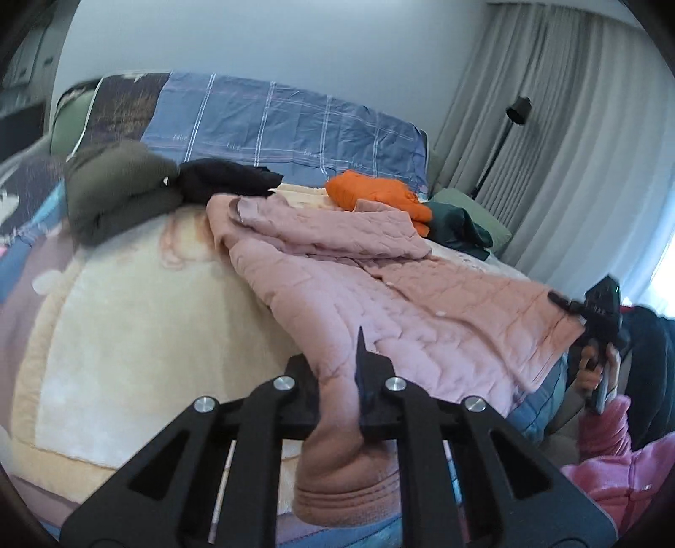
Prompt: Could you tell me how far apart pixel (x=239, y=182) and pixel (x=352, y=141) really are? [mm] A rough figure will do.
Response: 939 millimetres

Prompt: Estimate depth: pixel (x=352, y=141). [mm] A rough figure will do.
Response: 1256 millimetres

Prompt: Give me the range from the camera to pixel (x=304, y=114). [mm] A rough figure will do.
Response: 1135 millimetres

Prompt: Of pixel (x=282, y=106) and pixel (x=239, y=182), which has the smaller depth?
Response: pixel (x=239, y=182)

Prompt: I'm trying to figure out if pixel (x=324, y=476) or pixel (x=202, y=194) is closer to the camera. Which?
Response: pixel (x=324, y=476)

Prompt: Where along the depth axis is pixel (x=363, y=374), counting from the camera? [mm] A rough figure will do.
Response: 90 millimetres

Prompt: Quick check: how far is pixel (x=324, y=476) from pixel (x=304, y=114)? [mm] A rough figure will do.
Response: 1369 millimetres

